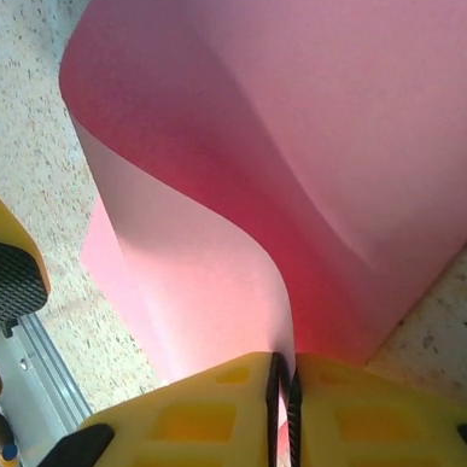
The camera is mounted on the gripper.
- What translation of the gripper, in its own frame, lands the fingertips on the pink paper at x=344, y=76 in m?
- 0.01 m to the right / 0.06 m up / 0.01 m forward
